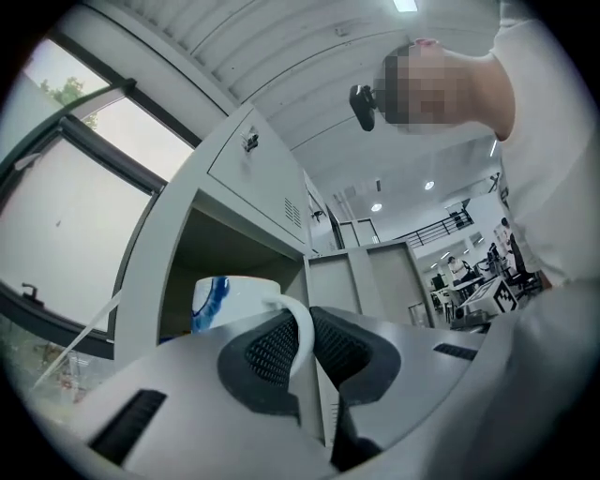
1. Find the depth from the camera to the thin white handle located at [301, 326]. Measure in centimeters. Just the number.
9.4
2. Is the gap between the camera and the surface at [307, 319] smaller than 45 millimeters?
No.
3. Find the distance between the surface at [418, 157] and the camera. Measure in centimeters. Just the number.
142.0
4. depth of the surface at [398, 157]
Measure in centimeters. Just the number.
153.5
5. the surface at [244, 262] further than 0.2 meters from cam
Yes.
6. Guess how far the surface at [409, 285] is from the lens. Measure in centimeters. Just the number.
26.1
